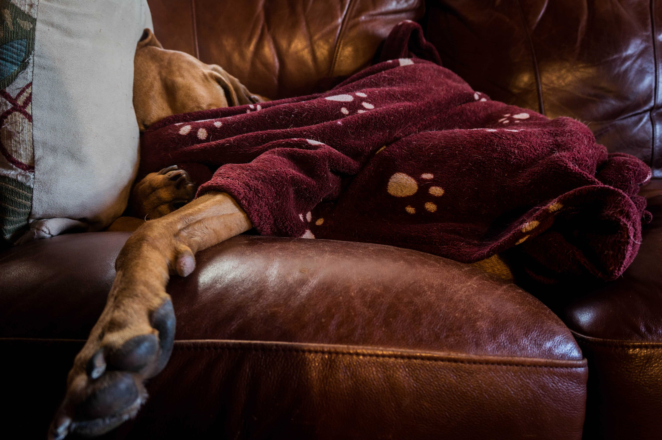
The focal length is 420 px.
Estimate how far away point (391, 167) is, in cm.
63.1
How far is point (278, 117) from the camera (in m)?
0.68
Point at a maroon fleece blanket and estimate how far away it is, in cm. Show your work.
Pixel: (419, 169)
Edge pixels: (149, 129), (641, 205)
Size in pixels = √((641 − 149)² + (205 − 129)²) = 498 px
Real size ≈ 72.0 cm
Depth = focal length × real size / size in pixels = 420 × 72.0 / 498 = 60.7 cm
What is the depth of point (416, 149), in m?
0.63
